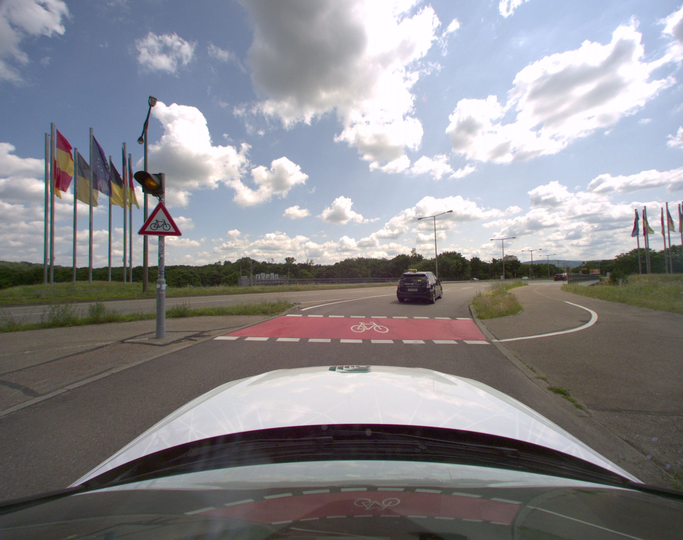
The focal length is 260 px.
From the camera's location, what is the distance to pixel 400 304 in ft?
39.4

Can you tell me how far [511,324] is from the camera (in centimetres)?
724

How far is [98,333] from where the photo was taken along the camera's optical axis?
5.65 metres

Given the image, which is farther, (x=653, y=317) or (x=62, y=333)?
(x=653, y=317)

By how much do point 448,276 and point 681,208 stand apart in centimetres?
6191

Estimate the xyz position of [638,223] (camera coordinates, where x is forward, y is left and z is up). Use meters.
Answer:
(72.54, -82.78, 12.52)

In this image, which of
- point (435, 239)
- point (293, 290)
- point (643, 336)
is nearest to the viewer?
point (643, 336)

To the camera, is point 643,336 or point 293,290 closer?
point 643,336

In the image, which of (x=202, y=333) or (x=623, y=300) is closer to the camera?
(x=202, y=333)

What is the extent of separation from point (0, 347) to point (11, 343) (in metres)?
0.18

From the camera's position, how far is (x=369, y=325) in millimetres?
7297

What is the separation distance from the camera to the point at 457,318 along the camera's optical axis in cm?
849

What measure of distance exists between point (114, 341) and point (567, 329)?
10184 mm

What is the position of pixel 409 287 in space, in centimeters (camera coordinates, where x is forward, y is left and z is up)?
(1201, -295, -88)

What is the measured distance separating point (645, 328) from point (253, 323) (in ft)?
32.2

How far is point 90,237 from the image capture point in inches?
1207

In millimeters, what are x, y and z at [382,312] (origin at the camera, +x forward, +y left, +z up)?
(9572, -1342, -1624)

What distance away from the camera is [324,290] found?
834 inches

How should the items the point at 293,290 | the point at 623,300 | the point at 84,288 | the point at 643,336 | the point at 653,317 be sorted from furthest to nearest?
1. the point at 84,288
2. the point at 293,290
3. the point at 623,300
4. the point at 653,317
5. the point at 643,336

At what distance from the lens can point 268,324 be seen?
727cm

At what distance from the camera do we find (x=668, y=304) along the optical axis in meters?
8.10

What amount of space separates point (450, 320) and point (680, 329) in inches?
192

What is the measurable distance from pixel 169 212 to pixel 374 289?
1838 cm
